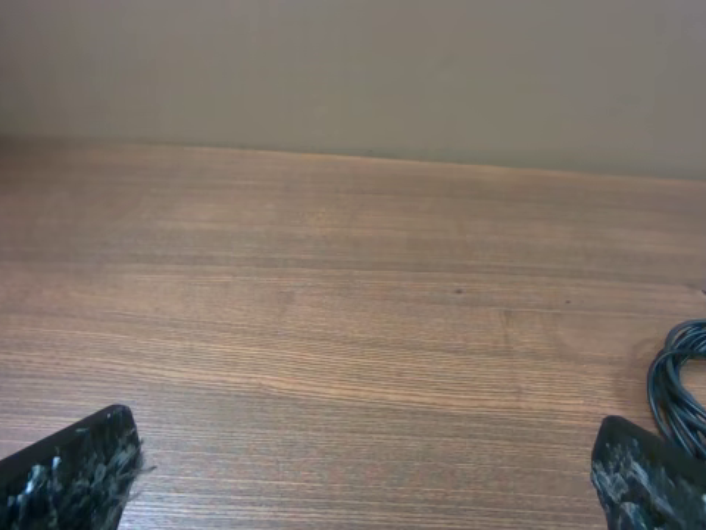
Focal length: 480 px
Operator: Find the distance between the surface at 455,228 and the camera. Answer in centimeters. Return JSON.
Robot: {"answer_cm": 45.8}
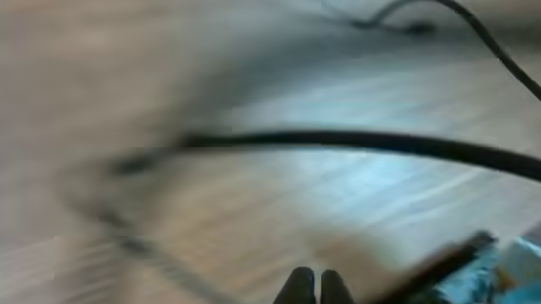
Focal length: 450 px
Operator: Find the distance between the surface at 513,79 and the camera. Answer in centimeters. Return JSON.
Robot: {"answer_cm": 44.8}
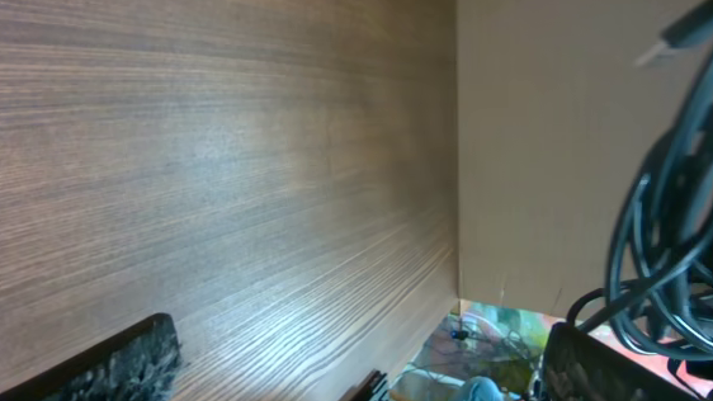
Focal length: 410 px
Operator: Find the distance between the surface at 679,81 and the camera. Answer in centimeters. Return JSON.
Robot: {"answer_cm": 67.9}
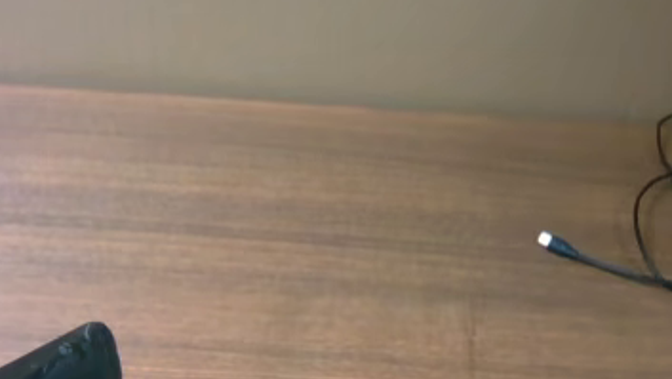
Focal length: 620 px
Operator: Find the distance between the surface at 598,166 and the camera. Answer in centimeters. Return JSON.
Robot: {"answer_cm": 53.0}
